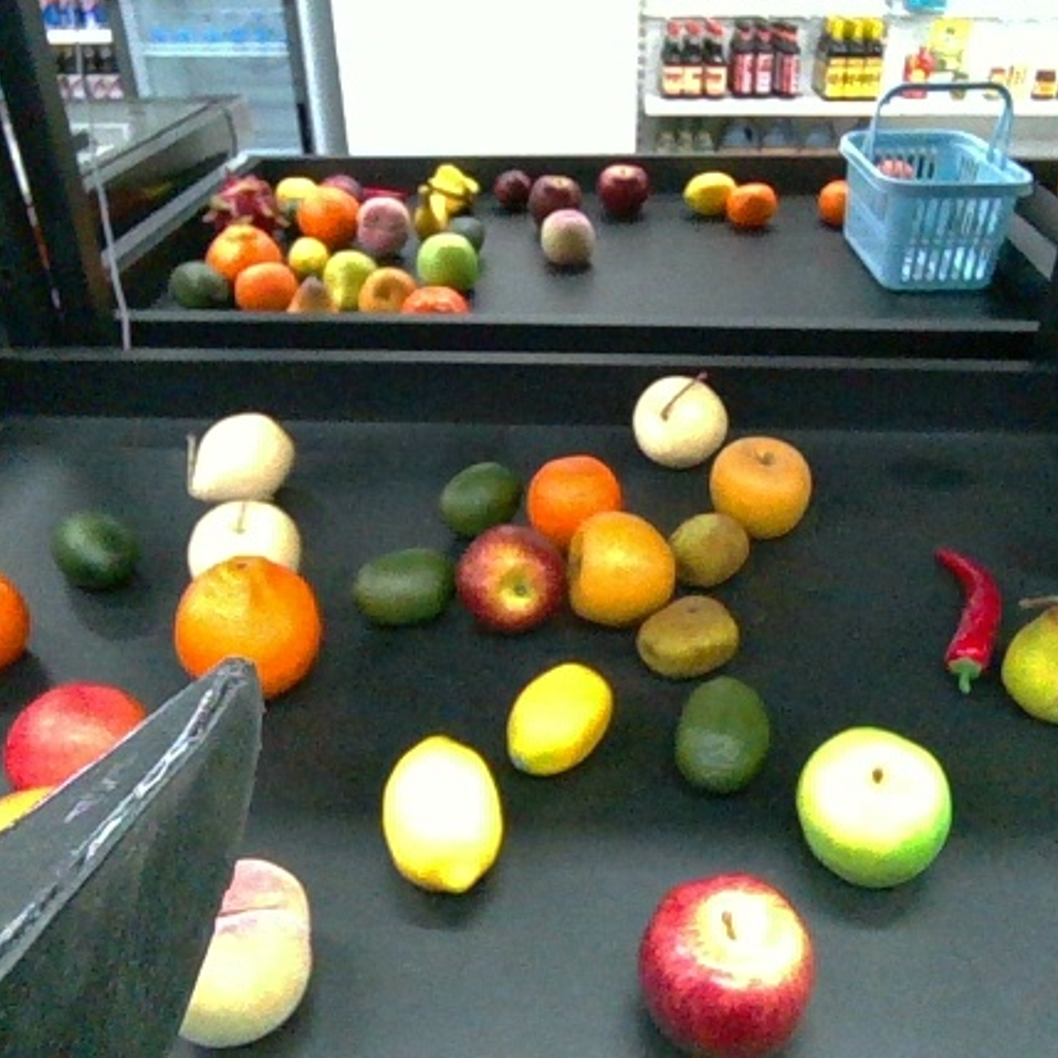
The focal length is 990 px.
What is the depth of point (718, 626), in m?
0.693
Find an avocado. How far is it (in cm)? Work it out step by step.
Position in the image: (723, 732)
Endpoints: (704, 789), (744, 682)
Span in pixels = sqrt((744 - 704)^2 + (789 - 682)^2) = 114 px
Physical span: about 7.2 cm
Depth = focal length * physical span / span in pixels = 990 * 7.2 / 114 = 62.5 cm
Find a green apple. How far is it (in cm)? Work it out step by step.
Position in the image: (871, 802)
Endpoints: (875, 727), (875, 888)
Span in pixels = 888 - 727 = 161 px
Physical span: about 8.8 cm
Depth = focal length * physical span / span in pixels = 990 * 8.8 / 161 = 54.1 cm
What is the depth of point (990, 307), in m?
1.380
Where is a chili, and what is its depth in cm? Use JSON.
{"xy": [970, 616], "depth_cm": 72.8}
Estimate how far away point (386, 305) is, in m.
1.258
